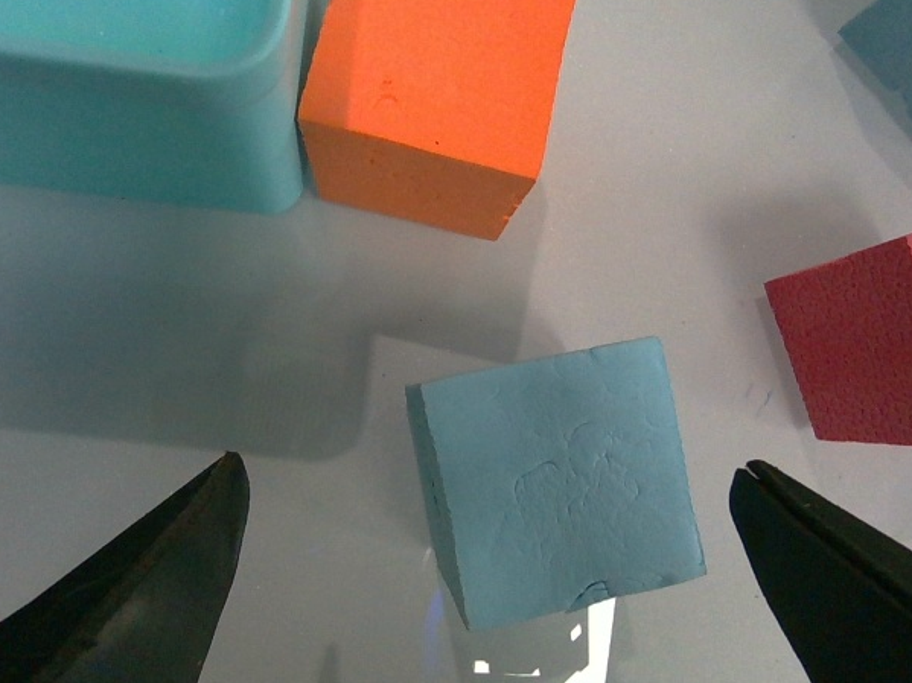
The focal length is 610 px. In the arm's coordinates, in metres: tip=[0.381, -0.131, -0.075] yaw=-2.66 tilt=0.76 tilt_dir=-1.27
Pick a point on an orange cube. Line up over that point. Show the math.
Orange cube: pixel (425, 110)
Where the gripper would land: (437, 478)
Gap right in the image ≈ -0.005 m
Gap up in the image ≈ 0.090 m
Image right, in the arm's axes = (cos(yaw), sin(yaw)) = (cos(-2.66), sin(-2.66)) = (-0.886, -0.463)
Image up, in the arm's axes = (-sin(yaw), cos(yaw)) = (0.463, -0.886)
Move = gap right × image right + gap up × image up = -0.005 × (-0.886, -0.463) + 0.090 × (0.463, -0.886) = (0.046, -0.077) m
Target = tip + move = (0.381, -0.131) + (0.046, -0.077) = (0.427, -0.208) m
Length of the move = √(0.046² + (-0.077)²) = 0.090 m
Lined up before the move (within 0.02 m)? 0.090 ≥ 0.02, so no
